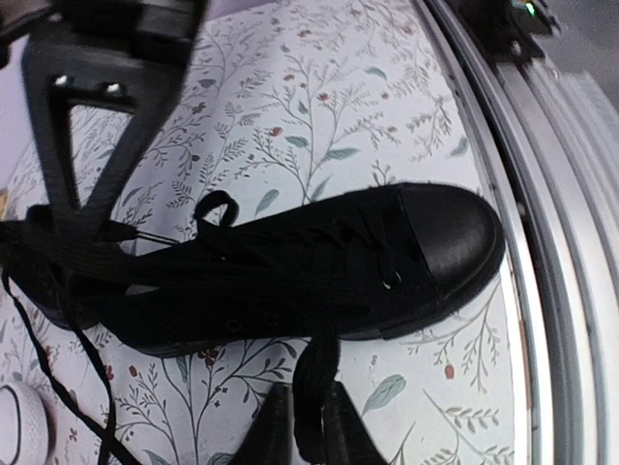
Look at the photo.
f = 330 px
(1) Please compute the straight-line distance between the spot at pixel [368, 112] and the spot at pixel [572, 327].
1) 61 centimetres
2) 37 centimetres
3) 100 centimetres
4) 22 centimetres
Solution: 4
(2) dist the spot at pixel [224, 139] to the spot at pixel [84, 402]?
1) 84 centimetres
2) 26 centimetres
3) 47 centimetres
Solution: 2
(3) Would you say the spot at pixel [368, 112] sits under 40 centimetres away from the camera?
1) No
2) Yes
Solution: 2
(4) which one closer to camera, the spot at pixel [572, 327] or the spot at pixel [463, 55]?
1) the spot at pixel [463, 55]
2) the spot at pixel [572, 327]
Solution: 2
(5) Give me the depth of the spot at pixel [500, 252].
1) 15 centimetres
2) 9 centimetres
Solution: 1
(6) Does the spot at pixel [481, 201] appear deeper in the image than the spot at pixel [224, 139]?
1) Yes
2) No
Solution: 2
(7) i need the depth for the spot at pixel [84, 402]
1) 4 centimetres
2) 11 centimetres
3) 6 centimetres
4) 20 centimetres
Solution: 4
